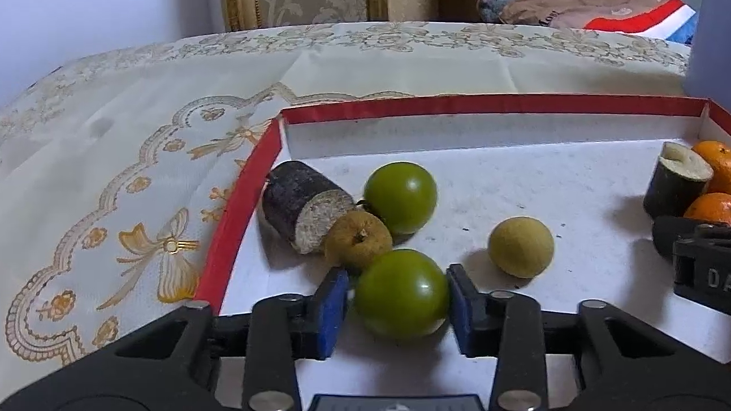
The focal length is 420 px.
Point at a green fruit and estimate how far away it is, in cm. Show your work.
Location: (401, 298)
Opposite edges: (354, 304), (447, 284)
Size in the image = √((447 - 354)² + (304 - 284)²) = 95 px
Real size ≈ 3.2 cm
Distance = focal length × real size / size in the image = 420 × 3.2 / 95 = 14.1 cm
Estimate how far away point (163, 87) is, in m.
0.387
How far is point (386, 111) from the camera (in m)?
0.248
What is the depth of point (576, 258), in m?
0.184
